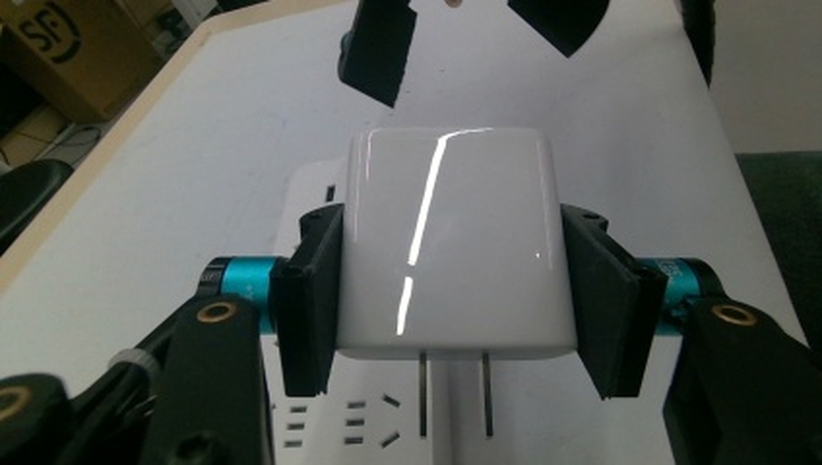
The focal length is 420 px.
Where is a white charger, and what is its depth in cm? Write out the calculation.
Position in the image: (454, 285)
Edge pixels: (344, 244), (563, 244)
Apparent span = 563 − 344 = 219 px
Real span ≈ 4.3 cm
Depth = focal length × real span ÷ apparent span = 420 × 4.3 ÷ 219 = 8.2 cm
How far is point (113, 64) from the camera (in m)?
2.344
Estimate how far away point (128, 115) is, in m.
0.476
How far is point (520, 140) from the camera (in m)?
0.090
